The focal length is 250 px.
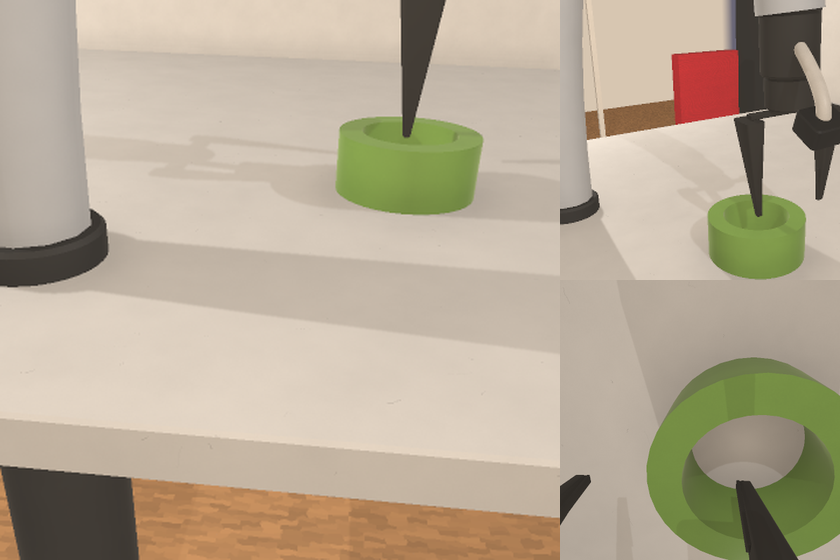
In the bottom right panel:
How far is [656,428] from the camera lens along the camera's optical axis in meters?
0.172

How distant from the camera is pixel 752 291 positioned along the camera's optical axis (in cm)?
14.0

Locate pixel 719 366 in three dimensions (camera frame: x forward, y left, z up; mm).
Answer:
(143, -11, 29)

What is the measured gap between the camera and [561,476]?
19.3 centimetres

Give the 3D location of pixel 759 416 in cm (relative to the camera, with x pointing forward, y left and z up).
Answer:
(16.4, -3.9, 0.2)

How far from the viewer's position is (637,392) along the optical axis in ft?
0.538

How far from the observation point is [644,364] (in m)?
0.157

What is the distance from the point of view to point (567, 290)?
14.6 cm

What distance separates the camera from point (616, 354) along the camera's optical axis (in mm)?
157

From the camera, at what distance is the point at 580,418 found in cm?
17.4

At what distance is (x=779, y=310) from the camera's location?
142 millimetres

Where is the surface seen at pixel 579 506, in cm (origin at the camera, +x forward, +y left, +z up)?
(20.3, 10.0, -7.2)
